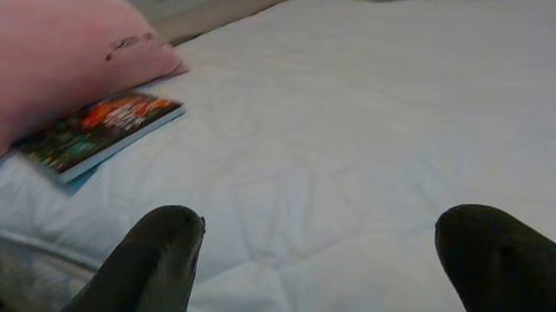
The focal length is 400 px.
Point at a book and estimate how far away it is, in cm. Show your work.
Position in the image: (86, 138)
Endpoints: (37, 165), (161, 98)
Size in the image = √((161 - 37)² + (165 - 98)²) = 141 px
Actual size ≈ 19.4 cm
Depth = focal length × actual size / size in the image = 400 × 19.4 / 141 = 55.0 cm
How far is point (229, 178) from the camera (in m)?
0.452
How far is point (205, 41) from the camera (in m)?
0.914
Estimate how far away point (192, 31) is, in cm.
96.0
